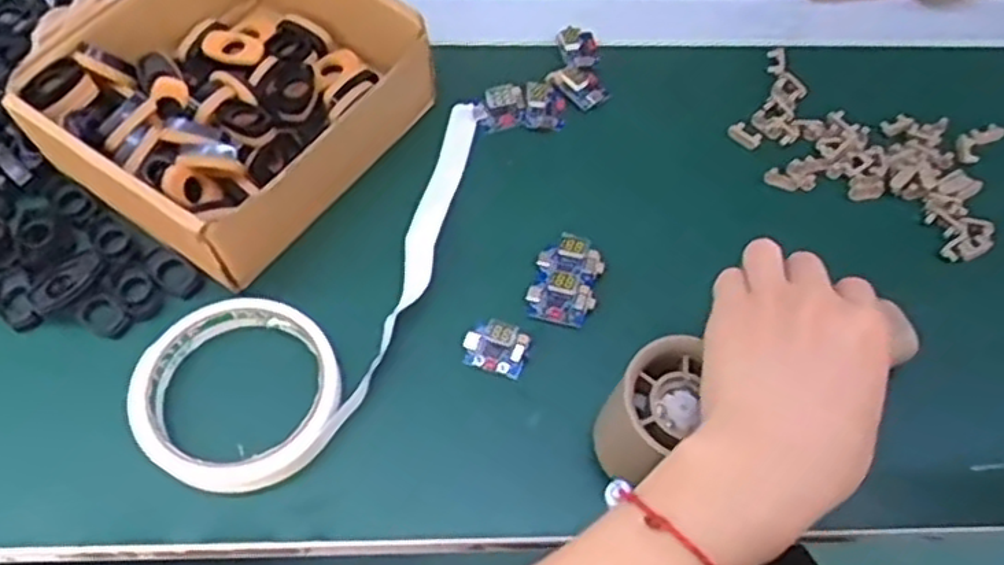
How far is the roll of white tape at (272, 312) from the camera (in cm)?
42.7
